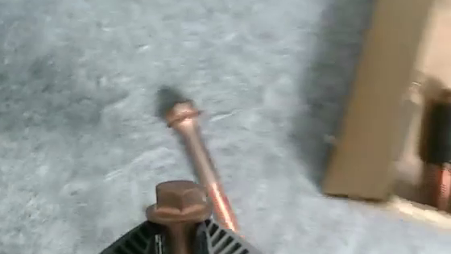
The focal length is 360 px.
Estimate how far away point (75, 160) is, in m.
0.184
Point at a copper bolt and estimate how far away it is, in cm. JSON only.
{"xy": [181, 118], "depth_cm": 18.2}
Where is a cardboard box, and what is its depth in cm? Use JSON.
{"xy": [376, 164], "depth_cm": 17.4}
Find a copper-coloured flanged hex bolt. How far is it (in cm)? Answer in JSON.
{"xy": [183, 206], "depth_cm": 11.7}
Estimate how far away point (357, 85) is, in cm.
21.0
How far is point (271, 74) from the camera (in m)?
0.203
